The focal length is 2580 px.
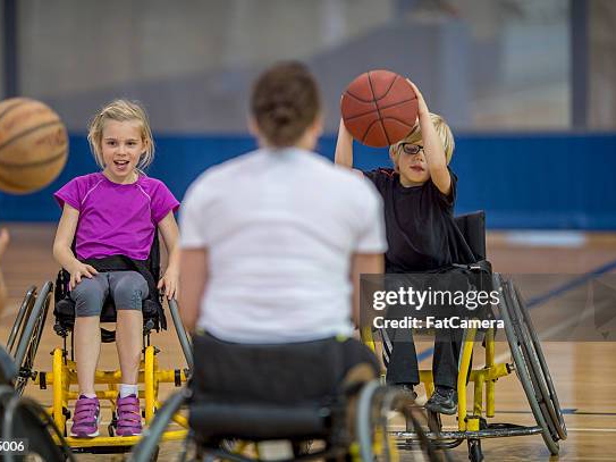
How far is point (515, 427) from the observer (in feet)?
27.5

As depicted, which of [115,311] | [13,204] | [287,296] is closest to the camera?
[287,296]

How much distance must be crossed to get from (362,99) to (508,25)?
16.0 metres

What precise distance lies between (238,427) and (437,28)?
19.1 metres

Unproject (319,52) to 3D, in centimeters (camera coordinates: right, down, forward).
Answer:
(11, -172, 2492)

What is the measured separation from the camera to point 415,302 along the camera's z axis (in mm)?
8561

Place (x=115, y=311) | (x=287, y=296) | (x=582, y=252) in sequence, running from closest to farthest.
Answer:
(x=287, y=296)
(x=115, y=311)
(x=582, y=252)

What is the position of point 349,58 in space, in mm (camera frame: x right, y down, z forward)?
(401, -1647, 24687)

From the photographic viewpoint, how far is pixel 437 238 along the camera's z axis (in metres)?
8.69

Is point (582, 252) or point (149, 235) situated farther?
point (582, 252)

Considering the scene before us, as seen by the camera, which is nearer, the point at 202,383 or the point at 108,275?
the point at 202,383

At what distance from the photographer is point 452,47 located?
24454 millimetres

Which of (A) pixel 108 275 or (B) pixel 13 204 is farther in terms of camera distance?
(B) pixel 13 204

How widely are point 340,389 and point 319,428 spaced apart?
0.17 metres

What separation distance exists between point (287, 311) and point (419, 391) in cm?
541

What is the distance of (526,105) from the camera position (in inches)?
951

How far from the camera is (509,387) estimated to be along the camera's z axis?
10932 mm

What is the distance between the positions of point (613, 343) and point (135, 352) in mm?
5088

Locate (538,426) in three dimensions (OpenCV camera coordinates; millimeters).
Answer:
(747, 633, 8385)

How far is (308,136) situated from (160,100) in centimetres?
1953

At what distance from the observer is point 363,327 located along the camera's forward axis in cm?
847

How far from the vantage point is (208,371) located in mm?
5623

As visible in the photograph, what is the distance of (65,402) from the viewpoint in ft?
26.5
